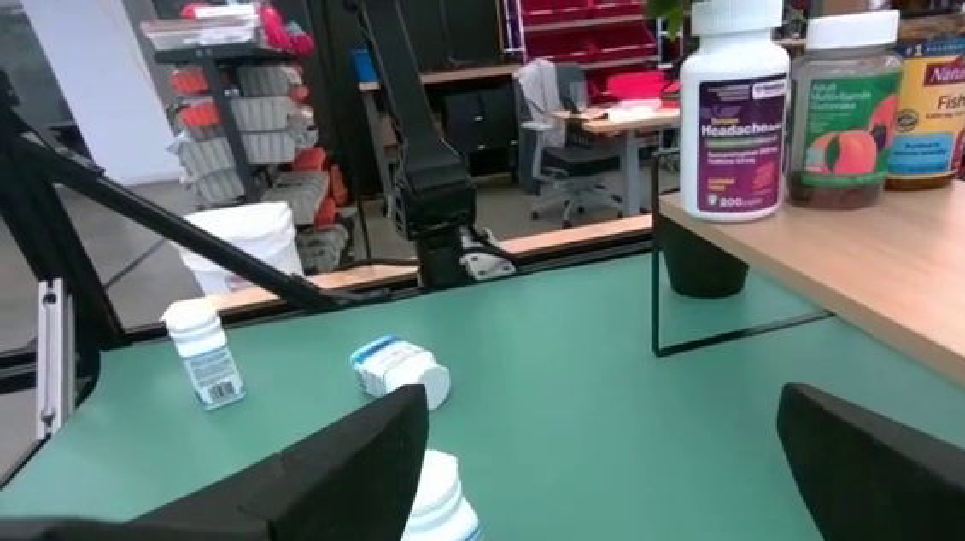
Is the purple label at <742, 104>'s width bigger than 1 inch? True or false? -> True
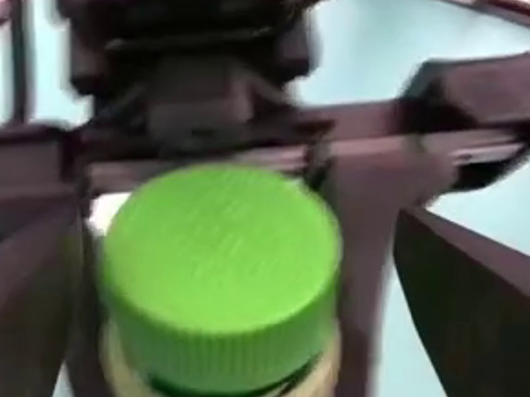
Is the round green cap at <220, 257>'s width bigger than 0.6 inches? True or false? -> True
